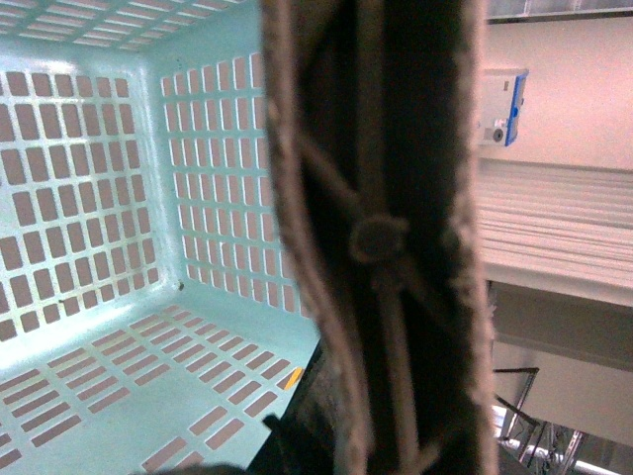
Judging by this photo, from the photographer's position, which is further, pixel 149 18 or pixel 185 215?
pixel 185 215

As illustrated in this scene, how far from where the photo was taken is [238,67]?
0.820 ft

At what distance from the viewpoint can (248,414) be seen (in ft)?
0.774

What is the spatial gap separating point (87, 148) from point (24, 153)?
38mm

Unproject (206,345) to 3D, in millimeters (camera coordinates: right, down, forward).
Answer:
(-81, 76, 292)

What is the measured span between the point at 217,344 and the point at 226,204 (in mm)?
104

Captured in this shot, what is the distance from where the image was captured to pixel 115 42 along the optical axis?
0.840 ft

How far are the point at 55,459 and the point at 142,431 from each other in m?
0.044

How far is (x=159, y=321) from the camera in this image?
0.318 metres

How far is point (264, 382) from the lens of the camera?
258 mm

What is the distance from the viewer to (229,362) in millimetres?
275

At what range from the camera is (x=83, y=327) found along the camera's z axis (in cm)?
29.6

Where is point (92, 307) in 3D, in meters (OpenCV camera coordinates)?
(-0.172, 0.050, 0.301)

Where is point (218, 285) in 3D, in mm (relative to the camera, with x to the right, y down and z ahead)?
(-80, 35, 322)

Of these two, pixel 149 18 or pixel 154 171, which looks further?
pixel 154 171

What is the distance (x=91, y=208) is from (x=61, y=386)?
122mm

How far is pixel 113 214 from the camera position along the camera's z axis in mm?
299

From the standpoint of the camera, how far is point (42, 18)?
0.683 ft

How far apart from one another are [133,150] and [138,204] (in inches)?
1.64
